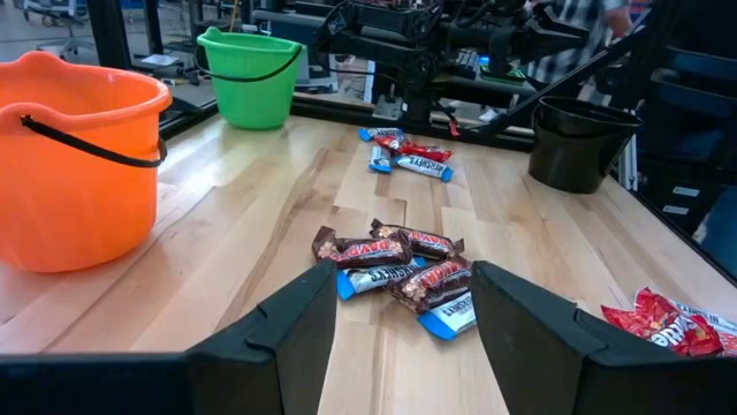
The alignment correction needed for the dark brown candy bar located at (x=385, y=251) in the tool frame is 0.1 inches to the right and 3.9 inches down.
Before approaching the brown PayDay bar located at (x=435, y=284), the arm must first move 1.7 inches to the right and 4.2 inches down.
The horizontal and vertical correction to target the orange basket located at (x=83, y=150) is 7.4 inches to the left and 0.5 inches up.
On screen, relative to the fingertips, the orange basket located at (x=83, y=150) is higher.
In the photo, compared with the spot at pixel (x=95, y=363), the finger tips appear higher.
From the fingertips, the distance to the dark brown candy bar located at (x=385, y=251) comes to 9.3 inches.
